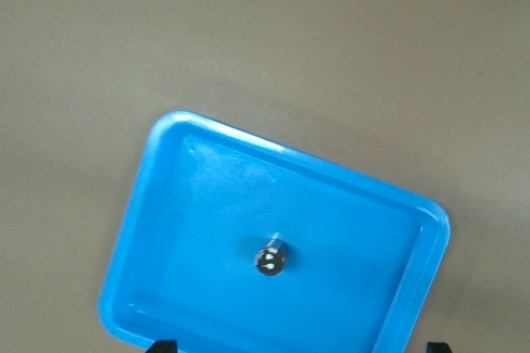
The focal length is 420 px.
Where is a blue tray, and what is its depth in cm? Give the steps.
Location: (314, 335)
Endpoints: (126, 215), (415, 320)
Apparent span = √((415 − 126)² + (320 − 215)²) = 307 px
Actual span ≈ 33.3 cm
Depth = focal length × actual span ÷ apparent span = 420 × 33.3 ÷ 307 = 45.6 cm
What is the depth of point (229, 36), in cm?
45.2
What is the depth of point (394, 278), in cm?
48.2
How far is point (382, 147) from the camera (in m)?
0.47
